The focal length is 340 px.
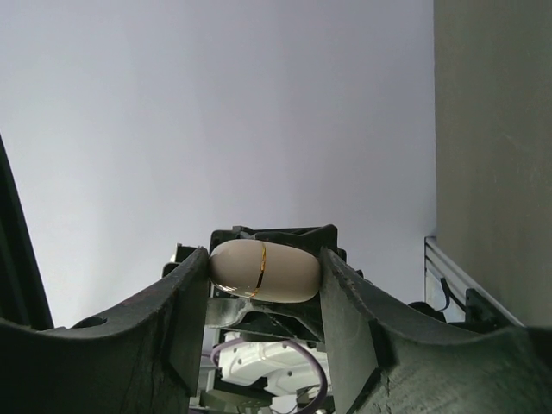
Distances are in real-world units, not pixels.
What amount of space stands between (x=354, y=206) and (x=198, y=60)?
1.435 feet

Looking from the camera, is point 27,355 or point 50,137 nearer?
point 27,355

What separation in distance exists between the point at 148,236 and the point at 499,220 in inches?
26.59

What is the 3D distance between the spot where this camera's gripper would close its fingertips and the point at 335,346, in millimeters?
53

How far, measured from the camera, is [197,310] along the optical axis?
0.105 metres

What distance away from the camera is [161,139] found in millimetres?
716

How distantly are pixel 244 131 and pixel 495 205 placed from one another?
1.529ft

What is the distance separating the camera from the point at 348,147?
692mm

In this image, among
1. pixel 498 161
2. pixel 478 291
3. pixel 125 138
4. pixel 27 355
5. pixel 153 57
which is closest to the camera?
pixel 27 355

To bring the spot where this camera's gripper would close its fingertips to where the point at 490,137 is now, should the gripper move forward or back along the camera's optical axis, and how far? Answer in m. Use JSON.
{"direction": "forward", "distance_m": 0.287}

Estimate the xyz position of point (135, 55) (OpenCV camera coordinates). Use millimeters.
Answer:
(-284, -312, 678)

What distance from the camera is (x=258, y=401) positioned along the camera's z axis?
0.478 meters

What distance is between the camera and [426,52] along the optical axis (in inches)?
25.03

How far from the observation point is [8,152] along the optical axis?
748mm

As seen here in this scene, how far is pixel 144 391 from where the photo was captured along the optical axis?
0.217 feet

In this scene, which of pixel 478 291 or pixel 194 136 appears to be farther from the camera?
pixel 194 136

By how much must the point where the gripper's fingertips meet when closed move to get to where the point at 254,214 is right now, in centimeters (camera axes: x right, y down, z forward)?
(-4.2, -1.0, 59.3)

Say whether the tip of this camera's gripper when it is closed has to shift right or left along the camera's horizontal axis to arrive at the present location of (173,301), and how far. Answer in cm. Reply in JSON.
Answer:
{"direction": "left", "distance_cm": 2.3}

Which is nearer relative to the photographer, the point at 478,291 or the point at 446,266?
the point at 478,291

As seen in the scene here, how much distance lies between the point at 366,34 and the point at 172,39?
0.379 metres

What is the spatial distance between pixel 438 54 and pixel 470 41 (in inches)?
4.58

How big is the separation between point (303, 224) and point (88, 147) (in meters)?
0.498

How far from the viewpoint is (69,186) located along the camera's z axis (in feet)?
2.486

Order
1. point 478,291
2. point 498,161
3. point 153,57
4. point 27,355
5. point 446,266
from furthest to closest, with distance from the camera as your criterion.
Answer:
point 153,57 > point 446,266 > point 478,291 > point 498,161 > point 27,355

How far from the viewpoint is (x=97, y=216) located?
771 millimetres

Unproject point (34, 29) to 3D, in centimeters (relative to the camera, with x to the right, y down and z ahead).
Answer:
(-48.9, -36.6, 67.9)

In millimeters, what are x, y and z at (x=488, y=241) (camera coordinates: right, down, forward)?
(296, 44, 466)
